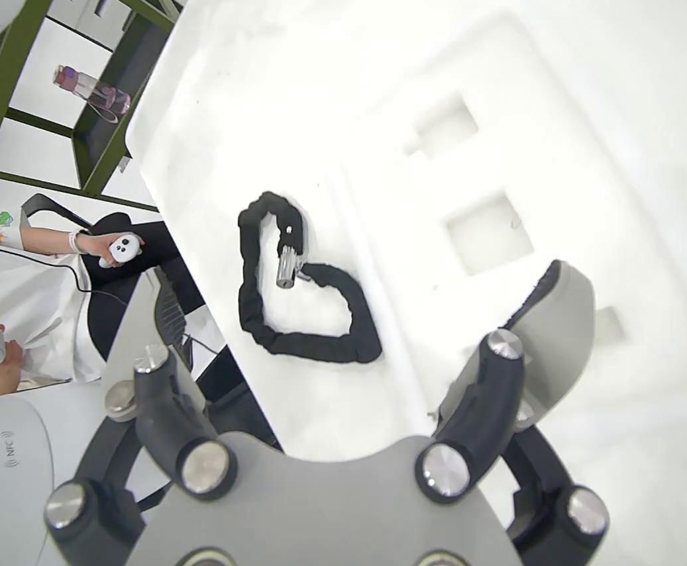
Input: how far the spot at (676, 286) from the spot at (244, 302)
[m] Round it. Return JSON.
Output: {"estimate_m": 0.38}
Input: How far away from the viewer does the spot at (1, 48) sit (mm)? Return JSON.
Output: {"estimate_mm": 629}
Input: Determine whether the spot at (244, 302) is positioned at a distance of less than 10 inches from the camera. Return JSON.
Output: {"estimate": false}
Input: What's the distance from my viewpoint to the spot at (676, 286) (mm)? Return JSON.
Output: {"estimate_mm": 174}
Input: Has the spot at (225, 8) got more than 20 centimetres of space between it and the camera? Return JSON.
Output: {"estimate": true}
